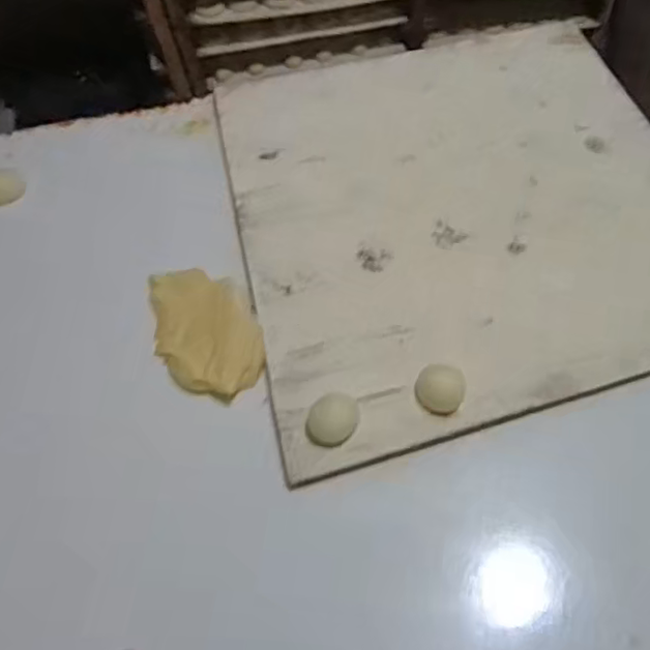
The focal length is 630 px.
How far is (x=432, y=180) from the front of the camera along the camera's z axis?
2.563 ft

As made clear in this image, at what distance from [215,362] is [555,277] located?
1.250 feet

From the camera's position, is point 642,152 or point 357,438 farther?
point 642,152

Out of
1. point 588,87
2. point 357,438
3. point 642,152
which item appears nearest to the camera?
point 357,438

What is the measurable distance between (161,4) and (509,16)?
3.152 ft

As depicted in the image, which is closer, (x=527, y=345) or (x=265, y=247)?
(x=527, y=345)

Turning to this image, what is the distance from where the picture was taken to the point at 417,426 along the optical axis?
0.640m

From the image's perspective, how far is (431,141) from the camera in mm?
813

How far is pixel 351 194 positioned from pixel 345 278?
0.418 feet

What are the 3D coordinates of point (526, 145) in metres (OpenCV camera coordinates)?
(0.276, -0.246, 0.802)

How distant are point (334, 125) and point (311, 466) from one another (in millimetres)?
458

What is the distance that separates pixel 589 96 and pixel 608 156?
4.83 inches

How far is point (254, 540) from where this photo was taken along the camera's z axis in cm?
65.9

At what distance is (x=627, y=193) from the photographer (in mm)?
720

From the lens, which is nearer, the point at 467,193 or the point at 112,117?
the point at 467,193

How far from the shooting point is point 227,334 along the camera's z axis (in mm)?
701

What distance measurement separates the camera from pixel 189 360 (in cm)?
68.9

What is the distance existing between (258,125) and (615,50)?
148.3 centimetres

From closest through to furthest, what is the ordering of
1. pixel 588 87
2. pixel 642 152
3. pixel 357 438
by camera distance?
pixel 357 438 → pixel 642 152 → pixel 588 87

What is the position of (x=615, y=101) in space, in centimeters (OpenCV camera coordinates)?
(42.0, -32.1, 82.0)

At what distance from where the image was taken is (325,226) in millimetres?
768

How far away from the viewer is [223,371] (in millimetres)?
680

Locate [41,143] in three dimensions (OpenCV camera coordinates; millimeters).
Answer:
(-388, -260, 915)
